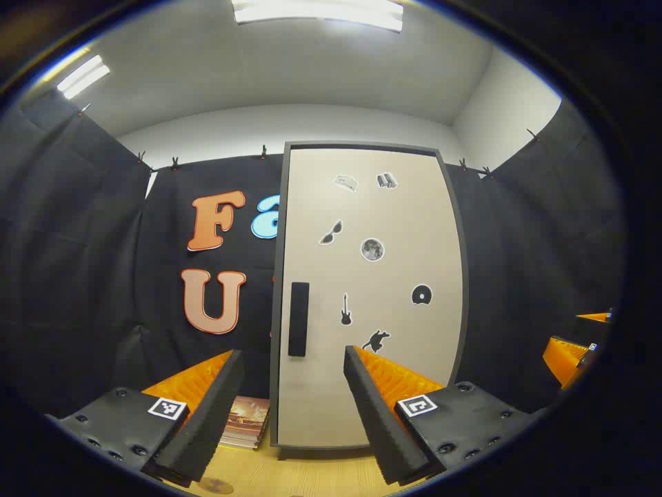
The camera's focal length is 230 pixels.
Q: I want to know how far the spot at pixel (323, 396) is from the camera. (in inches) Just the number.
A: 13.8
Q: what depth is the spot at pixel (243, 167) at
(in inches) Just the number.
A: 42.8
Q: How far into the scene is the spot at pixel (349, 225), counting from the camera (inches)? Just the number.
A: 17.0
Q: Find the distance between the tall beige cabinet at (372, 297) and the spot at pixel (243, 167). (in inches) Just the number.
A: 42.6
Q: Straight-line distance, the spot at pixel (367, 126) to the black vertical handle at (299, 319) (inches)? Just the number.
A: 85.1
